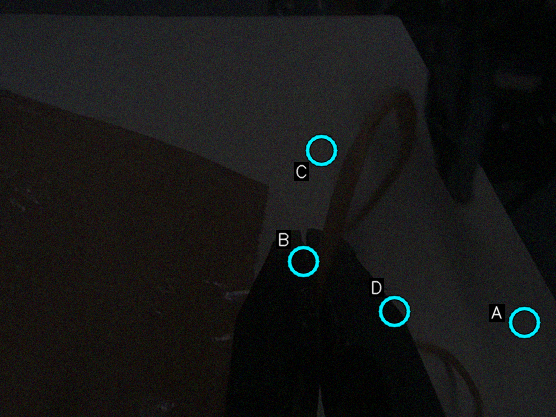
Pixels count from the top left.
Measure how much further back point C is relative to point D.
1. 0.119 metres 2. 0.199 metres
2.
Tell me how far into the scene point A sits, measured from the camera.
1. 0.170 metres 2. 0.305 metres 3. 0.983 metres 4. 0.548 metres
1.
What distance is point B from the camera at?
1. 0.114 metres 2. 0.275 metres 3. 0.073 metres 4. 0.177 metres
3.
